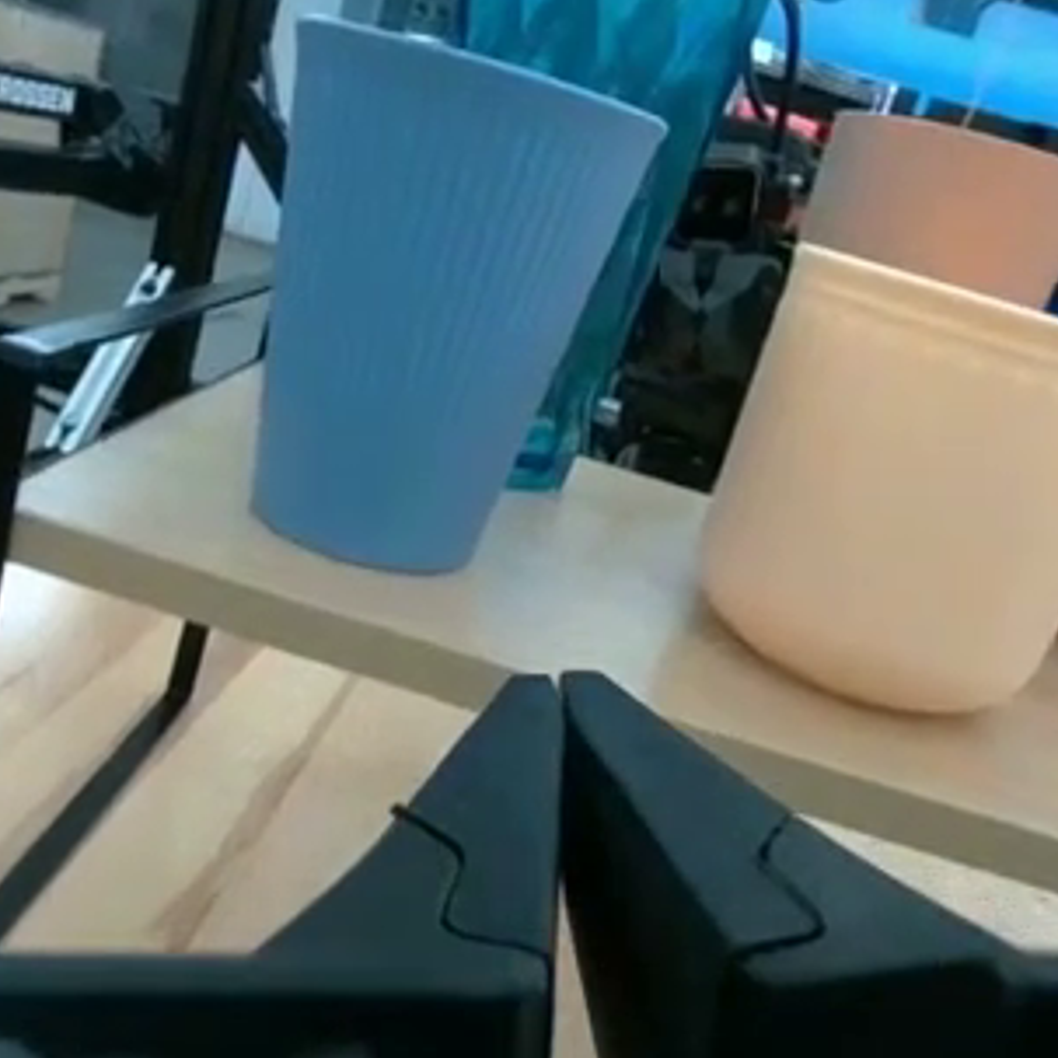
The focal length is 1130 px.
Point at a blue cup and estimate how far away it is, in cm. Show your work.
Pixel: (462, 165)
Edges: (334, 558), (487, 60)
Span in pixels = √((487 - 334)² + (558 - 60)²) = 521 px
Actual span ≈ 10.6 cm
Depth = focal length × actual span / span in pixels = 1130 × 10.6 / 521 = 23.0 cm
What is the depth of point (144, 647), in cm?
49.2
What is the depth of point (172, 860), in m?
0.368
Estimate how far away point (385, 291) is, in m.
0.225
